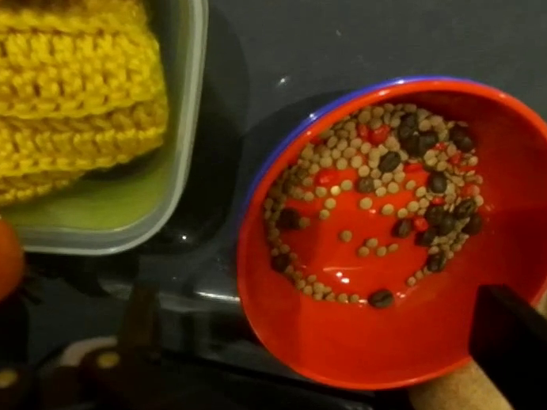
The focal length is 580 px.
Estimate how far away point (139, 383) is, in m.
0.108
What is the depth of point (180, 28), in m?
0.187
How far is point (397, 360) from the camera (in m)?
0.277
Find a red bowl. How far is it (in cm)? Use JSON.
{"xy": [377, 340], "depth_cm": 28.6}
